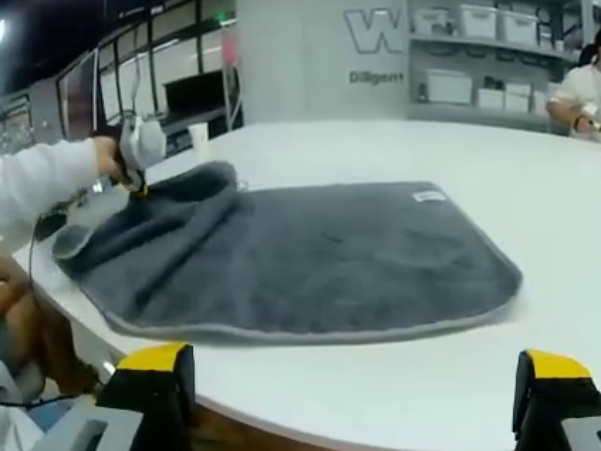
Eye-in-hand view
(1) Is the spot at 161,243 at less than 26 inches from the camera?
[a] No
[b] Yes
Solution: [b]
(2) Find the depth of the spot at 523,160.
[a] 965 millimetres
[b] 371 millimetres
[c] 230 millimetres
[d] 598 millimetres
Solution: [d]
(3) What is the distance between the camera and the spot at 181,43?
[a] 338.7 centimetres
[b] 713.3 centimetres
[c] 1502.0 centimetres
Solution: [a]
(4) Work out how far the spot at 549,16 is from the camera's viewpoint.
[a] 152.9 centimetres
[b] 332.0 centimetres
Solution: [a]
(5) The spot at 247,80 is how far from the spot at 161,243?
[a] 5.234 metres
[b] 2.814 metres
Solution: [b]
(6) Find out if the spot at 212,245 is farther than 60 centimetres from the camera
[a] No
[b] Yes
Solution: [a]
